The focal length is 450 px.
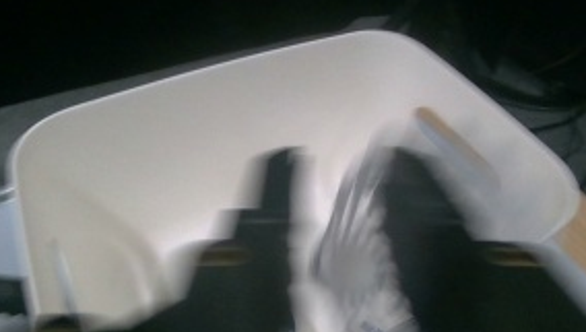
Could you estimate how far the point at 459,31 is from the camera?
4.663 ft

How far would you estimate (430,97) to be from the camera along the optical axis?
316 millimetres

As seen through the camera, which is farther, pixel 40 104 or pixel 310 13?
pixel 310 13

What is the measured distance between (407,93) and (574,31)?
1.217 m

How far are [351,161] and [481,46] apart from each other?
1.273 meters

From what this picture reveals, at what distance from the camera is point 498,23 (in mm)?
1386

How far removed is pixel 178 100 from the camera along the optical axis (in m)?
0.279

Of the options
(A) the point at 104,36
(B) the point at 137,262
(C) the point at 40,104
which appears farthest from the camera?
(C) the point at 40,104

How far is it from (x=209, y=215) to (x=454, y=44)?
4.280ft

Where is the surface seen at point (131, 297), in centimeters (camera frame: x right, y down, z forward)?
(-11.6, 9.5, 32.4)

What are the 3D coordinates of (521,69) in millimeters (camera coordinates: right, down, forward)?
(743, -316, 1447)

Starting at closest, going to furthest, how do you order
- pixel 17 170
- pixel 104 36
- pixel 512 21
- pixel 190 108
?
1. pixel 17 170
2. pixel 190 108
3. pixel 104 36
4. pixel 512 21

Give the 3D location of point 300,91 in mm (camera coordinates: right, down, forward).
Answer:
(5, -54, 327)

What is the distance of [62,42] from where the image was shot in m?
1.080

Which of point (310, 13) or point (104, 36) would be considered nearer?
point (104, 36)

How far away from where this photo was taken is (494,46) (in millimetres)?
1436

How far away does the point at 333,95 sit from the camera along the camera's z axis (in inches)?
13.58

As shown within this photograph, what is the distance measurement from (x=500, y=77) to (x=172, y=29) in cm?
106.6

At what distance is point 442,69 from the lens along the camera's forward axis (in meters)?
0.298

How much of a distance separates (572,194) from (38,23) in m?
1.131

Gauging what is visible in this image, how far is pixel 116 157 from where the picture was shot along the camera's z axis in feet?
0.930

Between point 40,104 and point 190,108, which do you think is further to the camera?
point 40,104

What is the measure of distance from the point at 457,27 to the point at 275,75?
129.3 cm
